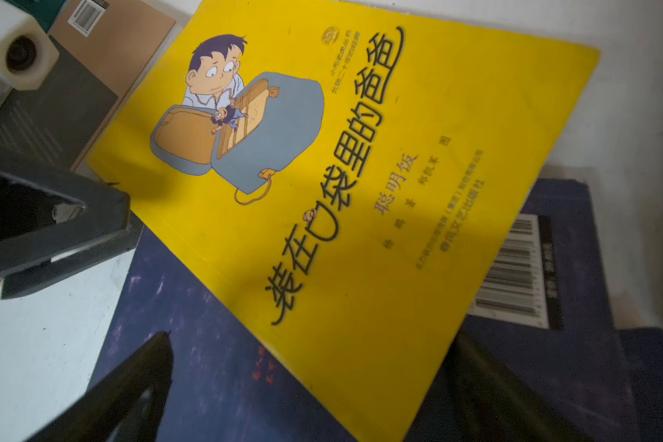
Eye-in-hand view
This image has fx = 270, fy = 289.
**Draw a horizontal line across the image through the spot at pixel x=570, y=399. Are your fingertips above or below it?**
Above

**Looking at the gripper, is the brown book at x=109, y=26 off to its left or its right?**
Left

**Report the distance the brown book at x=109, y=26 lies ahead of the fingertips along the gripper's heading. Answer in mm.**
~190 mm

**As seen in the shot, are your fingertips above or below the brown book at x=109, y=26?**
Below

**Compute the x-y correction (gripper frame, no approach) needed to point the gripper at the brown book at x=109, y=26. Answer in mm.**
Left 160 mm / up 102 mm

